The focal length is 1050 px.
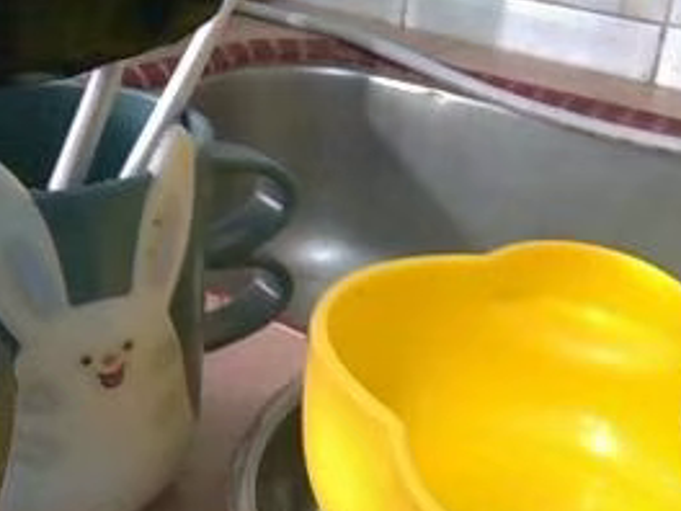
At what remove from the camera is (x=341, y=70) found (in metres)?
0.707

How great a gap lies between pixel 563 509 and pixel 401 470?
0.278 ft

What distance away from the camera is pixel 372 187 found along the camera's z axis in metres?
0.720

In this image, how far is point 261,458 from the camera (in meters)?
0.238

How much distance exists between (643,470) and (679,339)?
0.118 feet

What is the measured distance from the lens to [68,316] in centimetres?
20.6

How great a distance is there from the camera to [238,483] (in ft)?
0.753

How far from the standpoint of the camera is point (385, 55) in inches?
27.63

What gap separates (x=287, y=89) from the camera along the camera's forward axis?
0.705 metres

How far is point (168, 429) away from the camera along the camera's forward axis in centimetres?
24.0

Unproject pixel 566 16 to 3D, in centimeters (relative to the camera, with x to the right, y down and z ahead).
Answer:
(14.9, -15.7, 70.1)

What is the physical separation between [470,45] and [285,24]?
13.4 centimetres

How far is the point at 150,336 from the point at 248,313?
44 mm

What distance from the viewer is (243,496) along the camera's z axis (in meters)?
0.226

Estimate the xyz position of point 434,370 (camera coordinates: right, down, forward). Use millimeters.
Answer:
(23, 28, 255)

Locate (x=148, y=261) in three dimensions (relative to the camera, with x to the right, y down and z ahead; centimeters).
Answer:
(-4.0, 0.1, 21.5)
